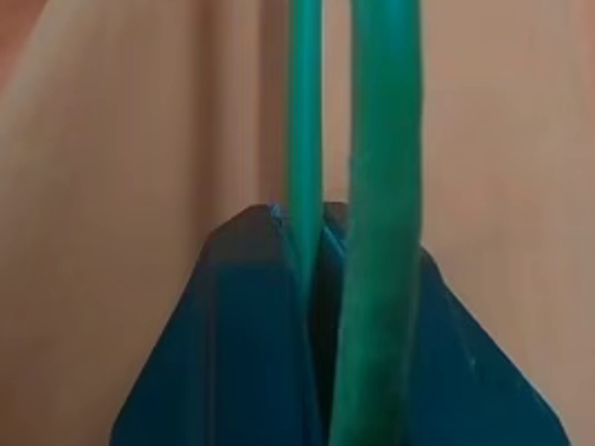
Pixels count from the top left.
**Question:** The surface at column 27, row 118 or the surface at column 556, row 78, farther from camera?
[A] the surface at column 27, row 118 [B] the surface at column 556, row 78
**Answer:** [B]

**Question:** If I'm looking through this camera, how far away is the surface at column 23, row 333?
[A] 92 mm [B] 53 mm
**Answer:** [A]

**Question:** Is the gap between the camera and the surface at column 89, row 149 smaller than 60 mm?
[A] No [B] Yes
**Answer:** [A]

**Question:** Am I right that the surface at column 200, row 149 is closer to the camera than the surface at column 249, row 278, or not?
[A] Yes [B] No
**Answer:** [B]

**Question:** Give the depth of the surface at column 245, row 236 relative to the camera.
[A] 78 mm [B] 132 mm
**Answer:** [A]

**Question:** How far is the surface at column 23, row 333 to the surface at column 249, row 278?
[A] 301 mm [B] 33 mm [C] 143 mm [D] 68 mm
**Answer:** [B]

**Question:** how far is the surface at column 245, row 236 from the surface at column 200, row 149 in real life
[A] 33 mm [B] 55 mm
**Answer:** [A]

